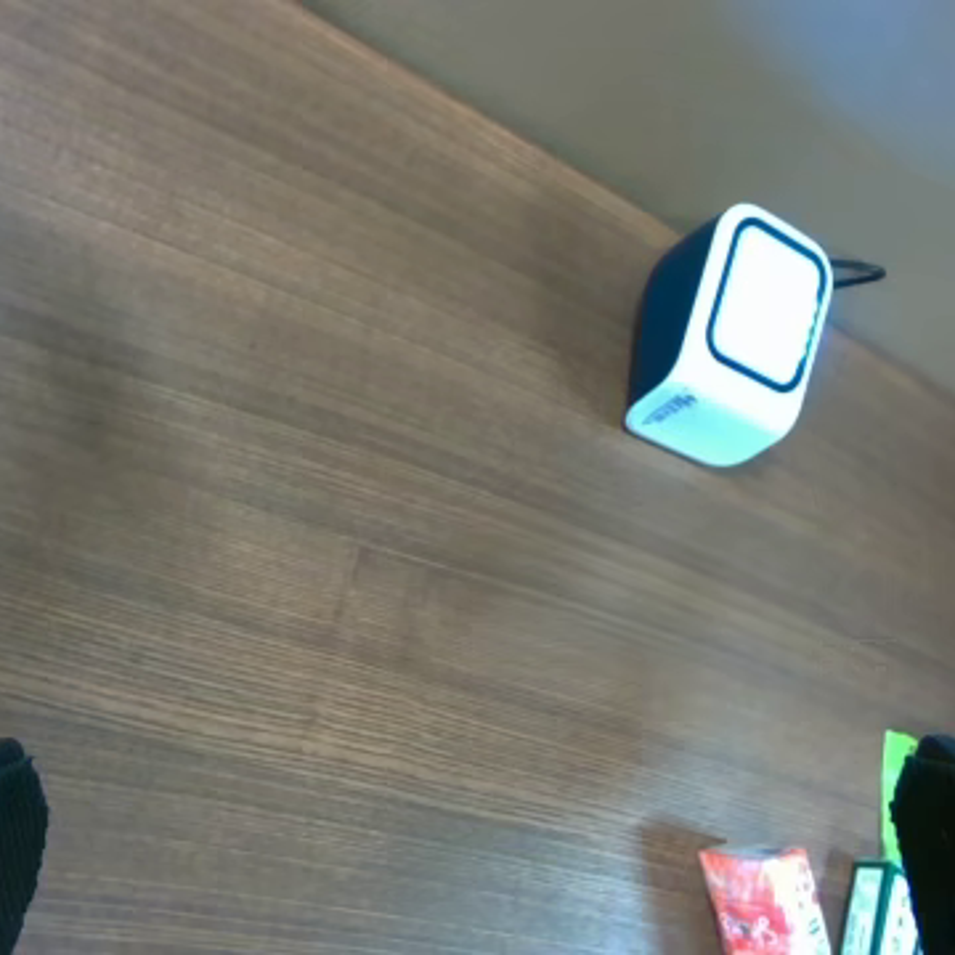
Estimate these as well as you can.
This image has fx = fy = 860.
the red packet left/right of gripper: Right
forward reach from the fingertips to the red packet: 8 inches
